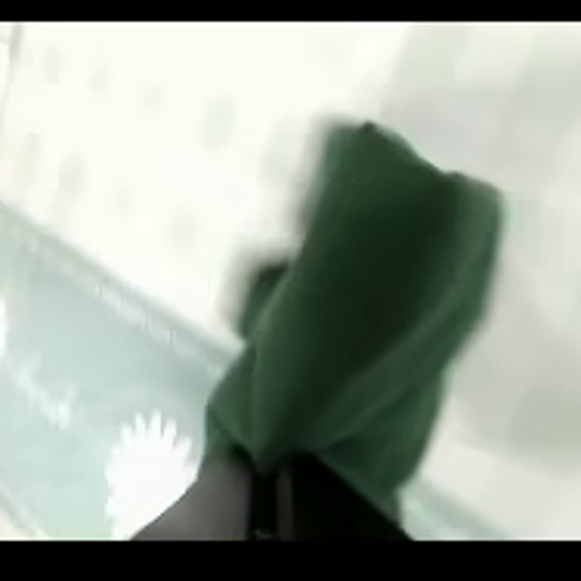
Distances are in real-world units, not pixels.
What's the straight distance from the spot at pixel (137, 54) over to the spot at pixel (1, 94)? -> about 21.4 centimetres
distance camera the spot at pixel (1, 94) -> about 71.5 centimetres
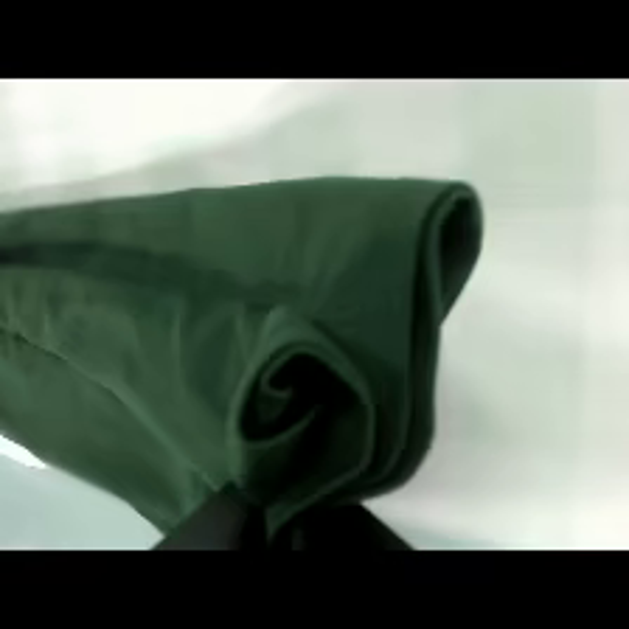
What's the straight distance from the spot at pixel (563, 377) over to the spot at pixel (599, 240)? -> about 4.4 centimetres
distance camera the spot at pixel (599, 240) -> about 18.2 centimetres
